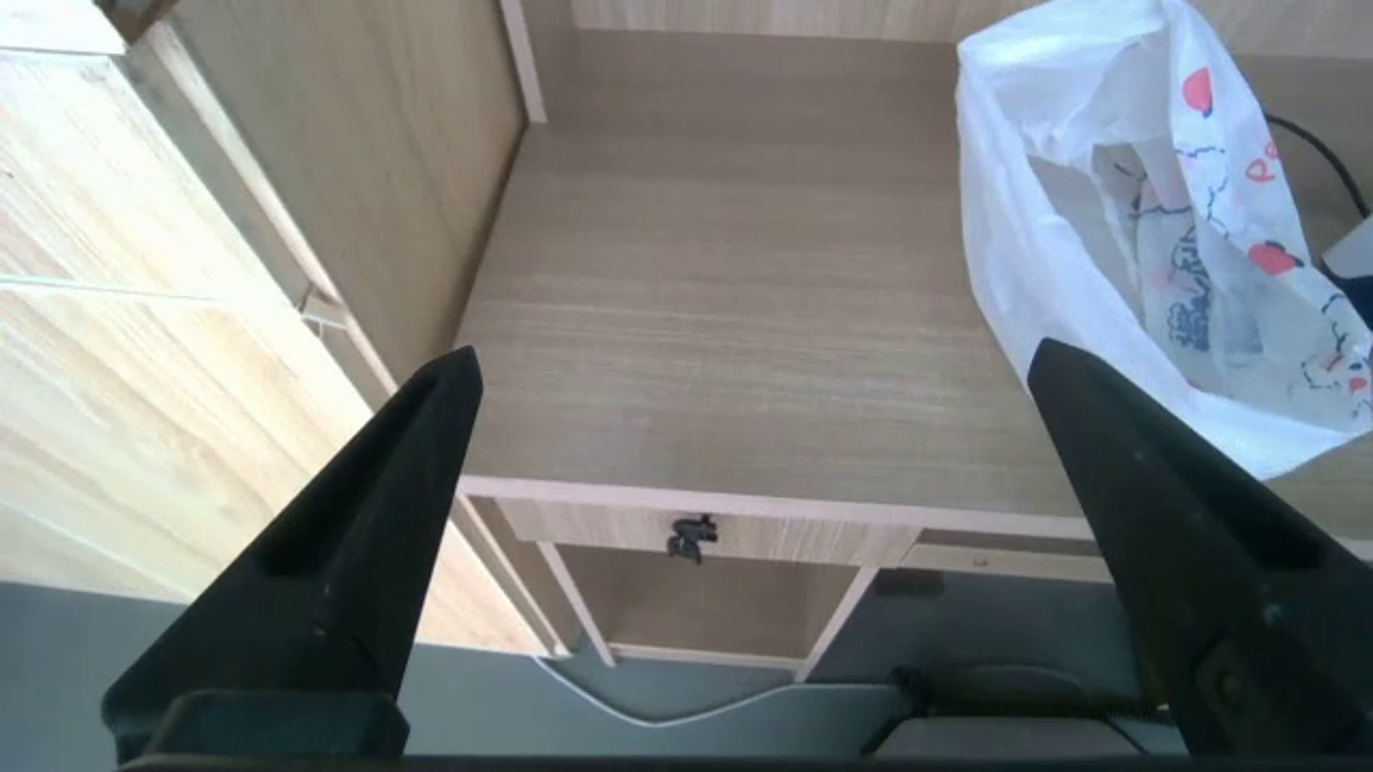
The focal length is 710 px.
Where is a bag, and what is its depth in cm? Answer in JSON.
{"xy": [1161, 236], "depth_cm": 51.1}
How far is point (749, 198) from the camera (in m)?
0.546
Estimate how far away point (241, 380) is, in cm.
40.7
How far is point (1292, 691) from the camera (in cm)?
7.3
